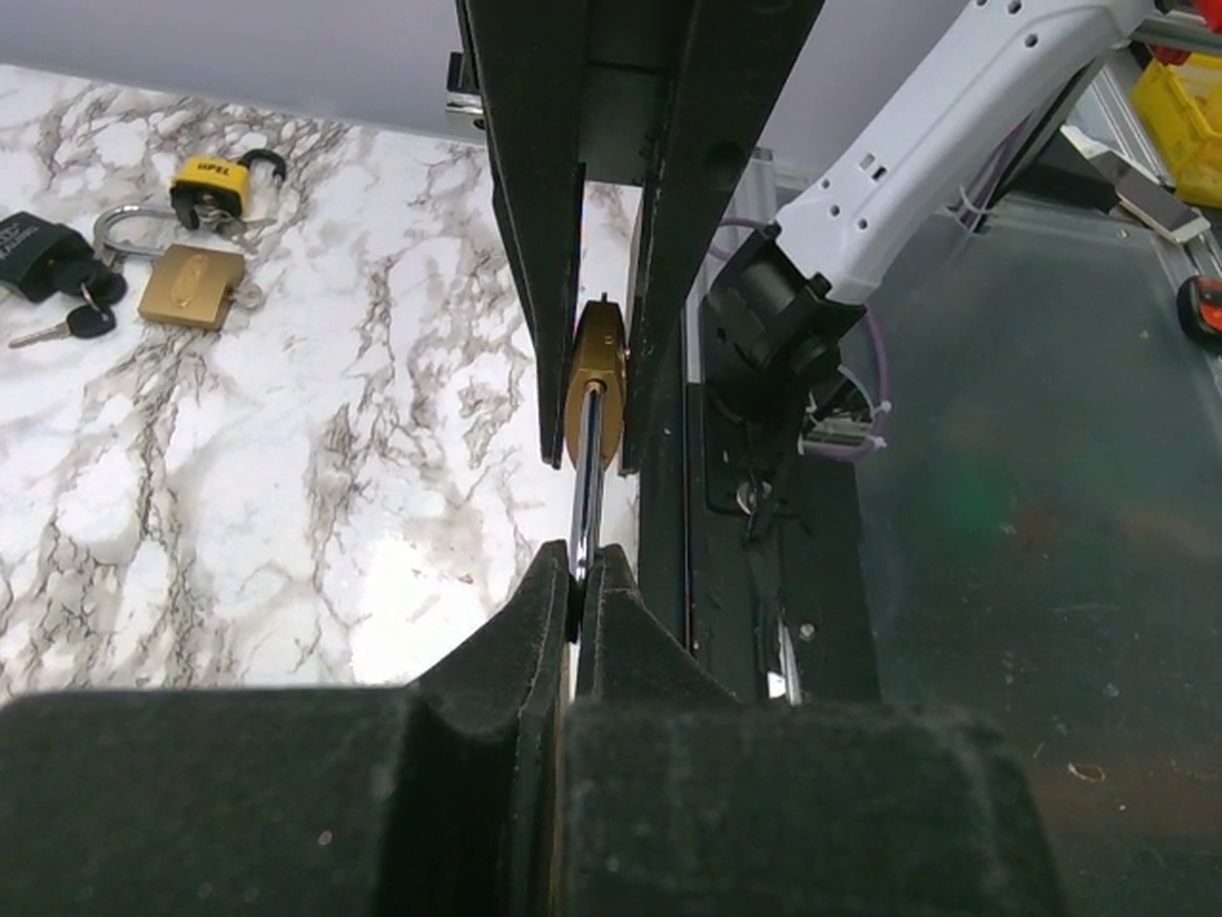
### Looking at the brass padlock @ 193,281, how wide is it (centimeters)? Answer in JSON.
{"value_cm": 5.6}

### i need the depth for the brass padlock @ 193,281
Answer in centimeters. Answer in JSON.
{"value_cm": 52.2}

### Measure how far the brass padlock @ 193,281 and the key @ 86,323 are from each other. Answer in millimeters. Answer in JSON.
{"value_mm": 73}

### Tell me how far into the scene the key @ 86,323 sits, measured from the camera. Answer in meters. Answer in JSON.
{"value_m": 0.503}

